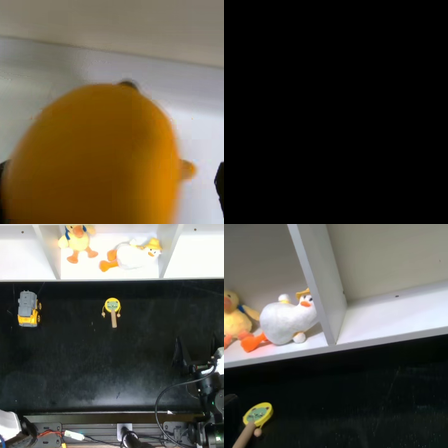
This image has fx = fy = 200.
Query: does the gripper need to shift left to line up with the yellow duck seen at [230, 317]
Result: Yes.
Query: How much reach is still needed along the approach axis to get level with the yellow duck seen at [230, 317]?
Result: About 33.8 cm.
